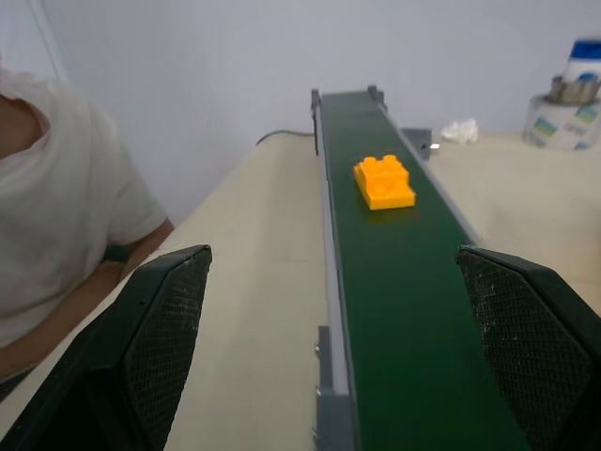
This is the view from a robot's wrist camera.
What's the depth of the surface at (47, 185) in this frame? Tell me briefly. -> About 53.2 cm.
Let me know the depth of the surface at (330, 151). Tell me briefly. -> Estimated at 39.1 cm.
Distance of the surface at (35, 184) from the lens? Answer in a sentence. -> It's 51.4 cm away.
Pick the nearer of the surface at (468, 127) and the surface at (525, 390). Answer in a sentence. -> That's the surface at (525, 390).
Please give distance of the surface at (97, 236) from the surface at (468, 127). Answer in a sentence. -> That's roughly 65.1 cm.
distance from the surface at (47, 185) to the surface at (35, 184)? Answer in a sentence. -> I get 1.9 cm.
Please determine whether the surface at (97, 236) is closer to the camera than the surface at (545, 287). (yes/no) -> no
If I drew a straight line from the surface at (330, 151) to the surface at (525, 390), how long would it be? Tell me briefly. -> Straight line: 33.8 cm.
